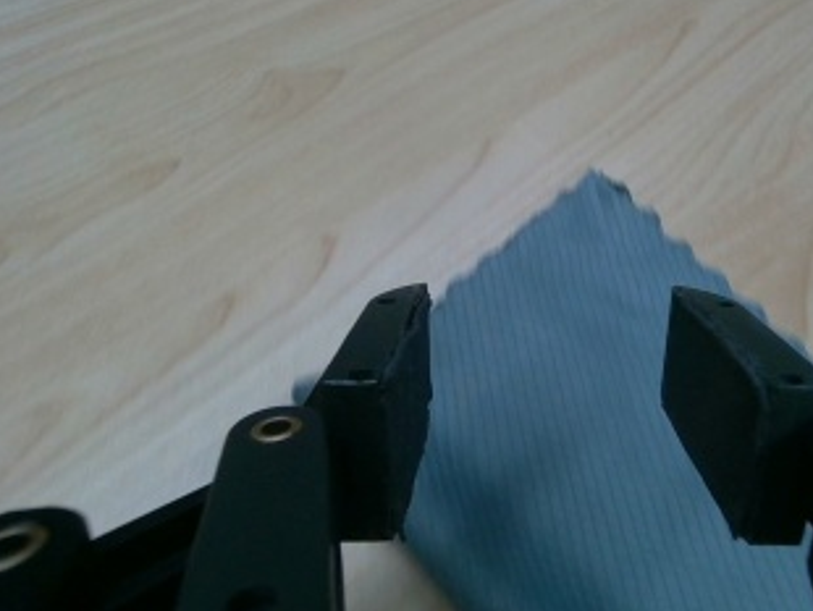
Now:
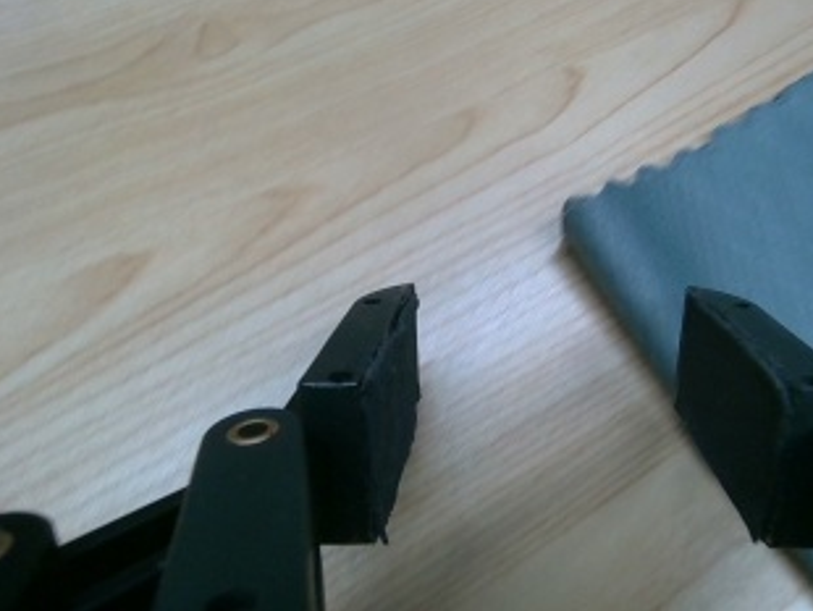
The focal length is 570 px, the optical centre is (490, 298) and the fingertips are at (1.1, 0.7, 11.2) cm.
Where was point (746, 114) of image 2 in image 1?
[481, 259]
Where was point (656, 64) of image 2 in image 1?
[406, 219]
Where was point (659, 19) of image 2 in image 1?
[409, 173]
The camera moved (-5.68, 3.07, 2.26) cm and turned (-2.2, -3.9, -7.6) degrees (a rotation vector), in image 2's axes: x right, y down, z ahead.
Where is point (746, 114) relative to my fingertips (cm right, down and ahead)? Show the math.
In image 1: (481, 259)
Lens distortion: small
Without the rotation = (481, 259) rotated by (2.2, 3.9, 7.6) degrees = (526, 239)
Parallax in x = 526 - 746 = -220 px
Pixels from centre = 526 - 490 = 36 px
Depth = (focal length * move right - pixels from centre * move ahead) / parallax = (570 * (-5.68) - 36 * 2.26) / (-220) = (-3237.6 - 81.36) / (-220) = -3318.96 / (-220) = 15.1 cm
Right of the camera = (x - centre x) * depth / focal length = (746 - 490) * 15.1 / 570 = 6.8 cm
Down from the camera = (y - centre y) * depth / focal length = (114 - 298) * 15.1 / 570 = -4.9 cm
Offset = (right, down, depth) - fingertips = (6.8, -4.9, 15.1) - (1.1, 0.7, 11.2) = (5.7, -5.6, 3.9) cm
Would closing now pinch that exact spot? no
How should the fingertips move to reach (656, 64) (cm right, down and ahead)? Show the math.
In image 1: (406, 219)
Lens distortion: small
Without the rotation = (406, 219) rotated by (2.2, 3.9, 7.6) degrees = (457, 189)
Parallax in x = 457 - 656 = -199 px
Pixels from centre = 457 - 490 = -33 px
Depth = (focal length * move right - pixels from centre * move ahead) / parallax = (570 * (-5.68) - (-33) * 2.26) / (-199) = (-3237.6 - (-74.58)) / (-199) = -3163.02 / (-199) = 15.9 cm
Right of the camera = (x - centre x) * depth / focal length = (656 - 490) * 15.9 / 570 = 4.6 cm
Down from the camera = (y - centre y) * depth / focal length = (64 - 298) * 15.9 / 570 = -6.5 cm
Offset = (right, down, depth) - fingertips = (4.6, -6.5, 15.9) - (1.1, 0.7, 11.2) = (3.5, -7.2, 4.7) cm
Would closing now pinch that exact spot? no
